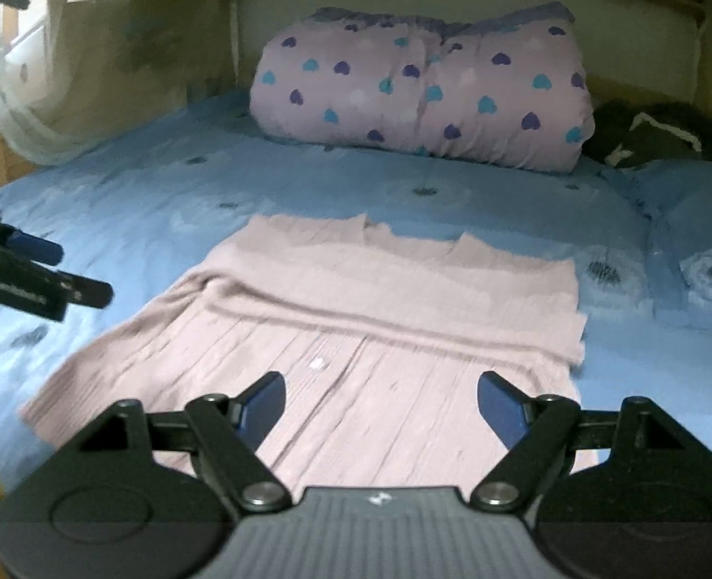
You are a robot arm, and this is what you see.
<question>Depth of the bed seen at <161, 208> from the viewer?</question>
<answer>0.670 m.</answer>
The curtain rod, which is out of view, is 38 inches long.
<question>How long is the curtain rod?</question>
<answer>The curtain rod is 38 inches long.</answer>
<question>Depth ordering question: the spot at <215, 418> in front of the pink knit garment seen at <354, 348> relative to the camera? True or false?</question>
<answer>True.</answer>
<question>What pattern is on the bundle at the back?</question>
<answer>Purple and blue hearts</answer>
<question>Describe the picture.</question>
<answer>A partly folded pink garment lies on a bed with a blue sheet, with black gripper parts in the foreground and a patterned bedding bundle behind.</answer>
